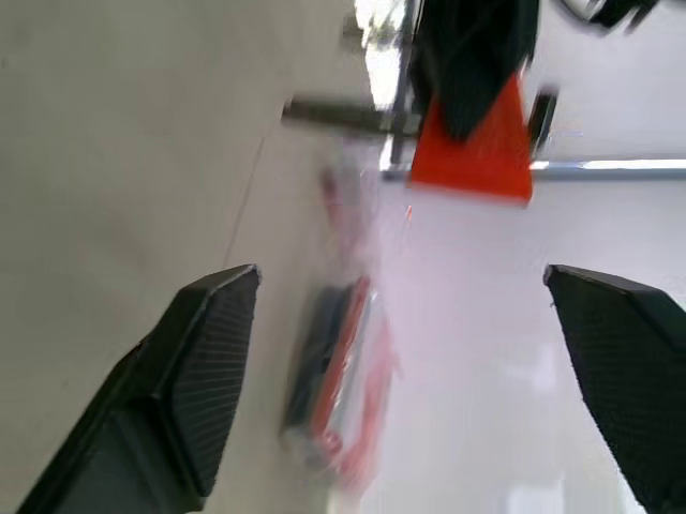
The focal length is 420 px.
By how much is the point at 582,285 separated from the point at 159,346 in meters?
0.081

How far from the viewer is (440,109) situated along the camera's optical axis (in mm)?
124

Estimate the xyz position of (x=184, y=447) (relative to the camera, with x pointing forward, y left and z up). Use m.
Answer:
(0.063, 0.023, -0.028)

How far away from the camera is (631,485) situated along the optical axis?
0.235ft

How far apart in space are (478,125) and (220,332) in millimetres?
94

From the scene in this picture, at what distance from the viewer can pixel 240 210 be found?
317 millimetres

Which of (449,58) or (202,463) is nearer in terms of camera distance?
(202,463)

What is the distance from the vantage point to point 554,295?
0.102 meters

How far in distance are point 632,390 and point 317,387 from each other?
1.142 feet

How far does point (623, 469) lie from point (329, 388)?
323 millimetres

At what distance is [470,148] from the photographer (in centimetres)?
12.4

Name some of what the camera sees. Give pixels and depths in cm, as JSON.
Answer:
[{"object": "holder", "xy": [477, 151], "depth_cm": 12.3}]

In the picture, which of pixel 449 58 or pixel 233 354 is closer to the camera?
pixel 233 354

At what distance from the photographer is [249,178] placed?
12.83 inches

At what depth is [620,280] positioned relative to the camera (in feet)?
0.270

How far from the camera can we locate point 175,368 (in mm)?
61

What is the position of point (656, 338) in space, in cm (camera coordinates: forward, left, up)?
(6.6, -4.9, -1.3)

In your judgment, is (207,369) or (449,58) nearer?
(207,369)
